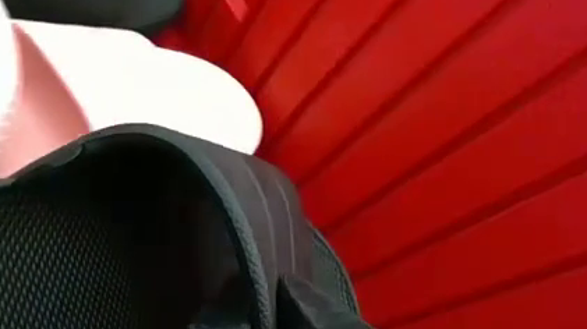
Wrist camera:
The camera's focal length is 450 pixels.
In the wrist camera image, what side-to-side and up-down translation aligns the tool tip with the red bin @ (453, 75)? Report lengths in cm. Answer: Right by 8.5 centimeters, then up by 4.4 centimeters
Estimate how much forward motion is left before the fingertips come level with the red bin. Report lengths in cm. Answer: Approximately 10.1 centimeters
